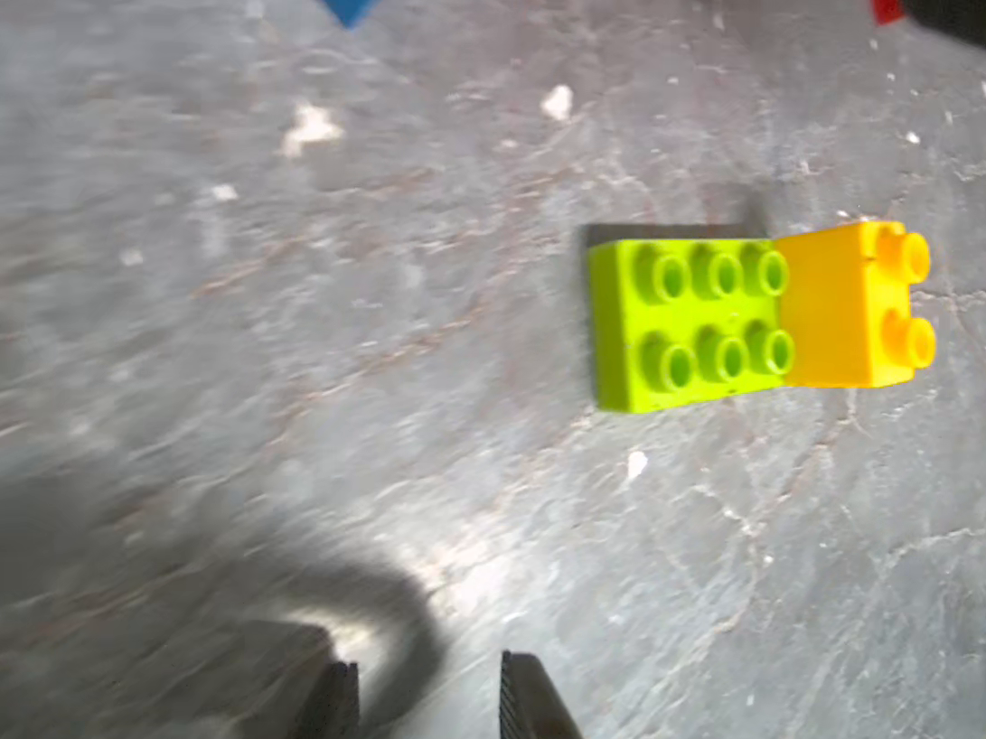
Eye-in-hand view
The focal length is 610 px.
Operator: in this photo, which way does the yellow brick near (857, 266) have to slide to end up at the lime green brick near (694, 341): right or left?
Robot: Left
Operator: Is a 90 millimeters forward movement of the gripper going to overshoot the lime green brick near (694, 341) with the fingertips?
Robot: Yep
